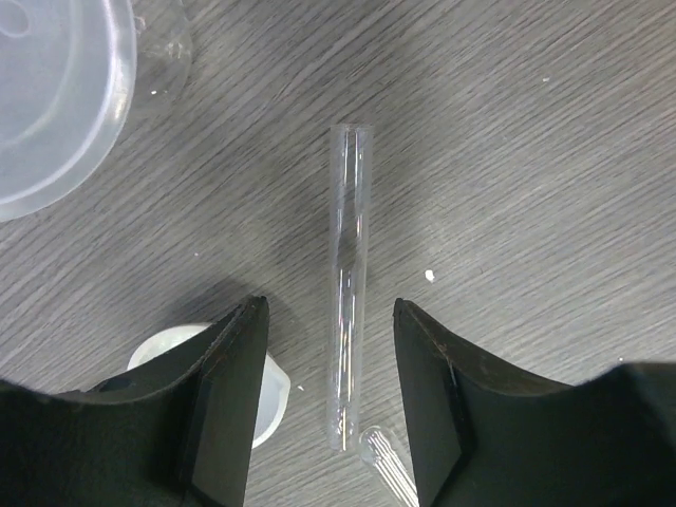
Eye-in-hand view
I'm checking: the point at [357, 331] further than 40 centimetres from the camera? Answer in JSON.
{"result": false}
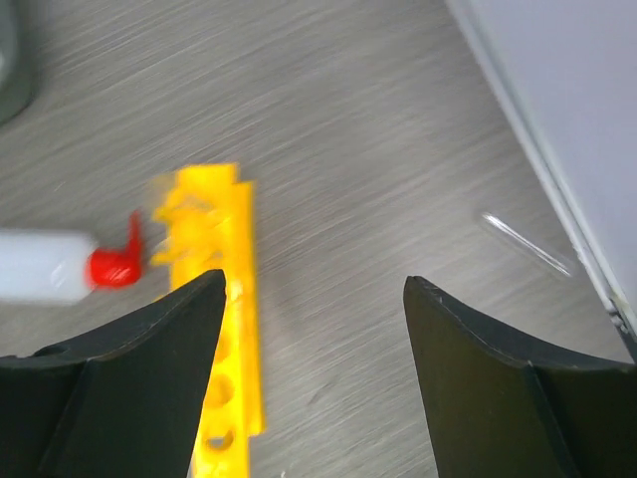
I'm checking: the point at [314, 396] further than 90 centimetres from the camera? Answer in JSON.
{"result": false}
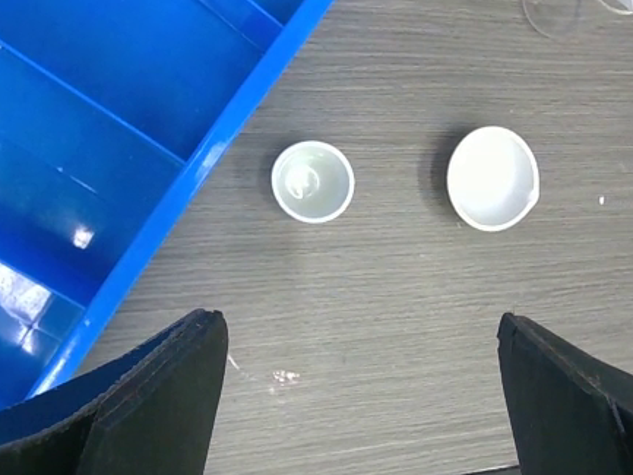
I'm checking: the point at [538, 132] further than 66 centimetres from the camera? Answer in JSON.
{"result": false}
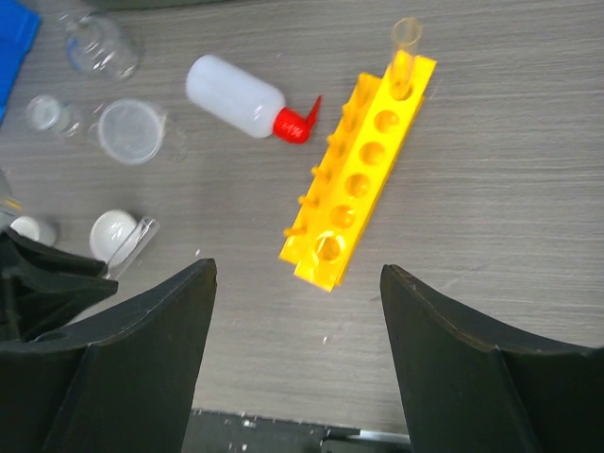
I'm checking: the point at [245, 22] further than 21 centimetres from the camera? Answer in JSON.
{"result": true}
